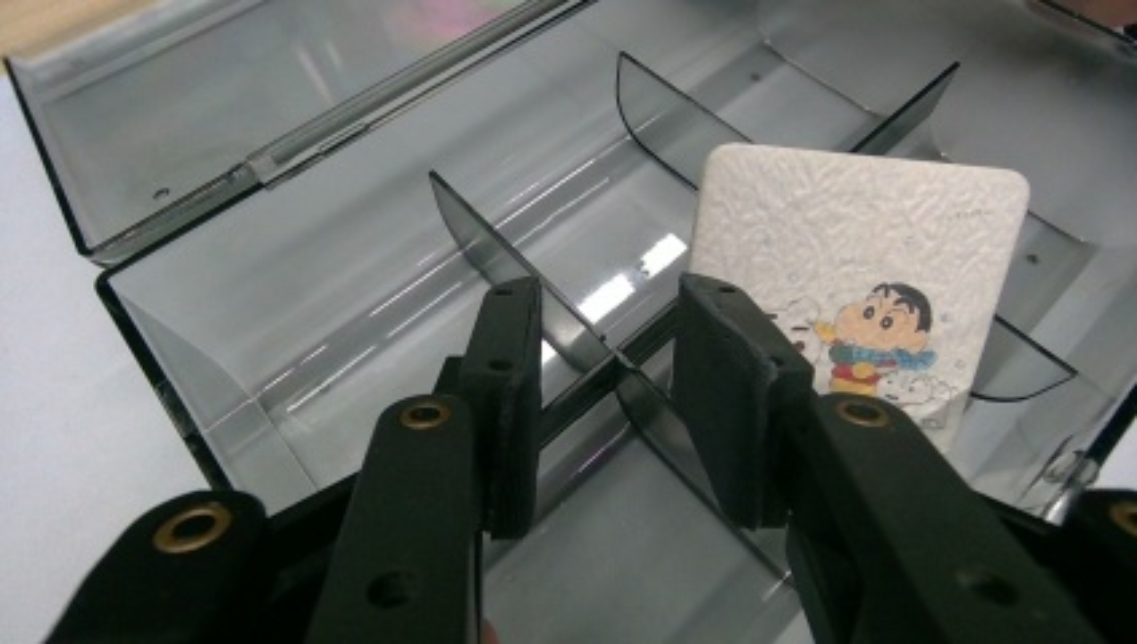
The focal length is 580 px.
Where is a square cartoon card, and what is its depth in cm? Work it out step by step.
Position in the image: (862, 242)
Edge pixels: (699, 224), (991, 315)
Apparent span = √((991 - 699)² + (315 - 224)²) = 306 px
True span ≈ 5.7 cm
Distance from the camera = focal length · true span / apparent span = 580 · 5.7 / 306 = 10.8 cm
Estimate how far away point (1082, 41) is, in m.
0.187
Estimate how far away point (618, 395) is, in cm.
12.5
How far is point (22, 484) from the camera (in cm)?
12.4
